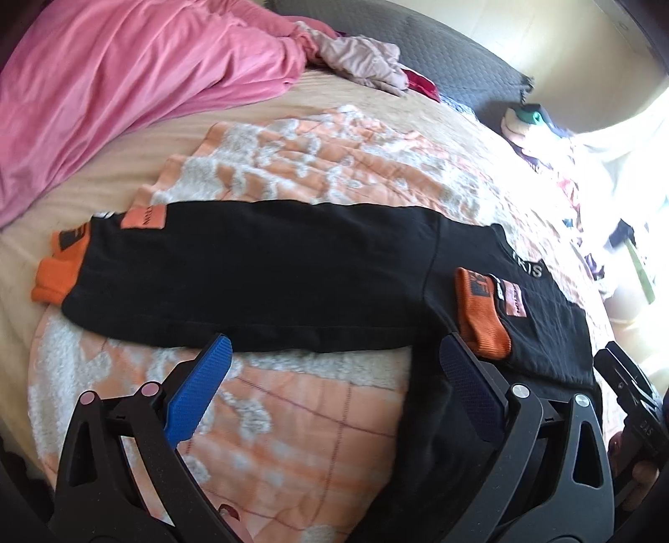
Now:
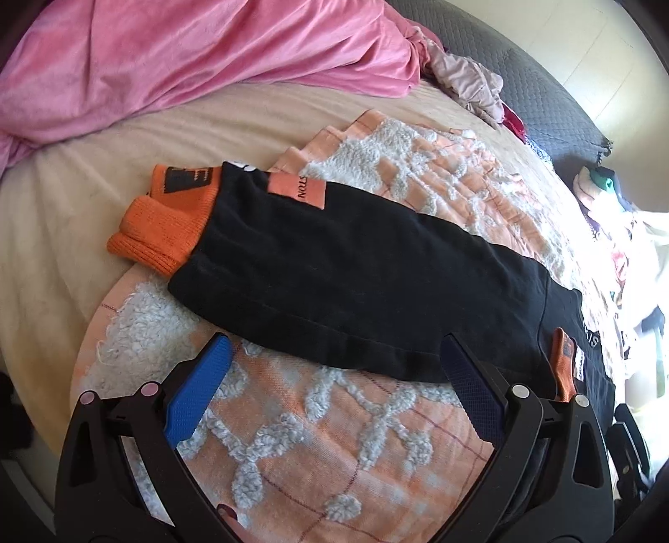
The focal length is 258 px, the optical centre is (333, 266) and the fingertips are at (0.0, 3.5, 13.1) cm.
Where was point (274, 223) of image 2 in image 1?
[125, 251]
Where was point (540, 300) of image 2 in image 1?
[426, 245]
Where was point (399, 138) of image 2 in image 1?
[243, 139]
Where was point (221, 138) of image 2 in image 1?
[100, 194]
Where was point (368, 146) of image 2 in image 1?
[208, 159]
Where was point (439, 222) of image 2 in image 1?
[274, 203]
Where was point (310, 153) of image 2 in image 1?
[162, 183]
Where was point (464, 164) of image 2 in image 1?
[316, 140]
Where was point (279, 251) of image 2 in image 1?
[126, 270]
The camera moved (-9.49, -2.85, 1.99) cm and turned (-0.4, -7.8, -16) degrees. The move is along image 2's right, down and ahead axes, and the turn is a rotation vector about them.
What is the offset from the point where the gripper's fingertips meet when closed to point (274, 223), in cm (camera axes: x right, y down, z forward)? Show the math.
Same point in image 1: (125, 251)
Lens distortion: too large to triangulate
Estimated depth ≈ 14.9 cm
Right of the camera = (x − centre x) × depth / focal length = (274 − 333) × 14.9 / 258 = -3.4 cm
Down from the camera = (y − centre y) × depth / focal length = (223 − 266) × 14.9 / 258 = -2.5 cm
From the fingertips = (right, down, depth) − fingertips = (-3.4, -2.5, 14.9) − (0.0, 3.5, 13.1) = (-3.4, -6.0, 1.8) cm
Would closing now pinch that exact spot? no
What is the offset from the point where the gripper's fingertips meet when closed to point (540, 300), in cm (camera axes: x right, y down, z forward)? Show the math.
Same point in image 1: (426, 245)
Lens distortion: too large to triangulate
Estimated depth ≈ 20.8 cm
Right of the camera ≈ 22.0 cm
Down from the camera ≈ 3.7 cm
From the fingertips = (right, down, depth) − fingertips = (22.0, 3.7, 20.8) − (0.0, 3.5, 13.1) = (22.0, 0.2, 7.7) cm
Would closing now pinch that exact spot? no
